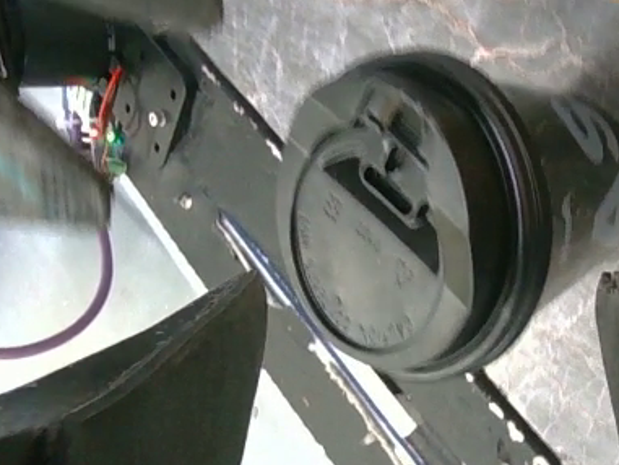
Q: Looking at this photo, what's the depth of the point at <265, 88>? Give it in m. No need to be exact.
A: 0.38m
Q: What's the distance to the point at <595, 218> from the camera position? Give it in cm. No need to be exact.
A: 19cm
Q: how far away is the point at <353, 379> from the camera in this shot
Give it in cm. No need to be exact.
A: 37cm
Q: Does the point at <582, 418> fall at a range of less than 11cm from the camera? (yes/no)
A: no
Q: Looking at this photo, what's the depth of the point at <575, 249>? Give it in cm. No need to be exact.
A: 18cm
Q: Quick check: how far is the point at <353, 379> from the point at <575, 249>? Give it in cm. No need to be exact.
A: 20cm
